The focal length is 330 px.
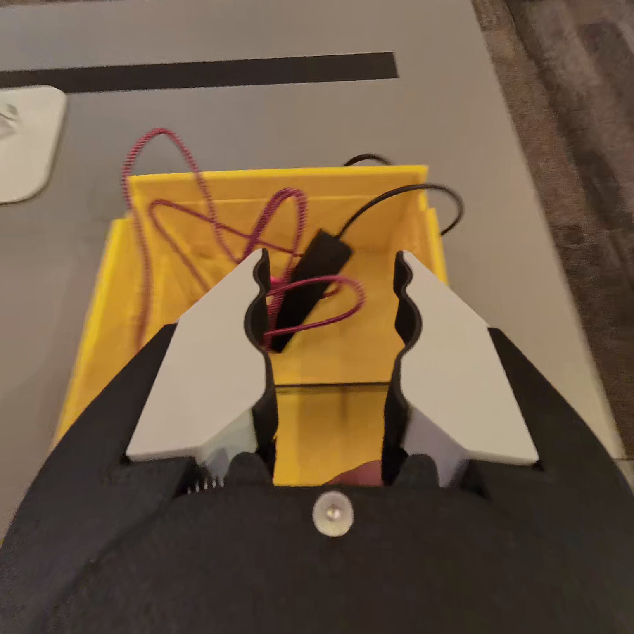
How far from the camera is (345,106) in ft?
1.21

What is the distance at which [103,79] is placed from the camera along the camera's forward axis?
1.320ft

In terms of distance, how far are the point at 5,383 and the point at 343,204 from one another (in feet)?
1.06

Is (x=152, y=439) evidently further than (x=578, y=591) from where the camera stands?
Yes

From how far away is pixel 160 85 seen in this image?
39.5 cm

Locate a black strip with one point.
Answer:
(193, 73)

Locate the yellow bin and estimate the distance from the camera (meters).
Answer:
[279, 176], 0.228 meters

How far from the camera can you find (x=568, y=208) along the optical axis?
1060 millimetres

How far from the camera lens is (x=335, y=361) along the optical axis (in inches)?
11.44

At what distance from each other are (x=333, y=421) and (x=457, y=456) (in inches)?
8.73

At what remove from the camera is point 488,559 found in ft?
0.16

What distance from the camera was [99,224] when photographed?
1.128 ft

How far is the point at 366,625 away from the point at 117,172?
1.431 feet

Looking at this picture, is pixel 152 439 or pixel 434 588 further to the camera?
pixel 152 439

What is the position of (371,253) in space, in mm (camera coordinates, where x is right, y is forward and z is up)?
(54, 315, 63)

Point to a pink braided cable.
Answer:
(214, 215)

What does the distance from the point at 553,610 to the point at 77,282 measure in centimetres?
38.9

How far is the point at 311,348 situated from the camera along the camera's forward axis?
29.5cm

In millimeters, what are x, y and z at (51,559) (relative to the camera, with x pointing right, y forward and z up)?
(-38, 53, -34)

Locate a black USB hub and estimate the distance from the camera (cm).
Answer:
(309, 292), 24.7 cm

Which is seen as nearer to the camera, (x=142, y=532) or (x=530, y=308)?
(x=142, y=532)
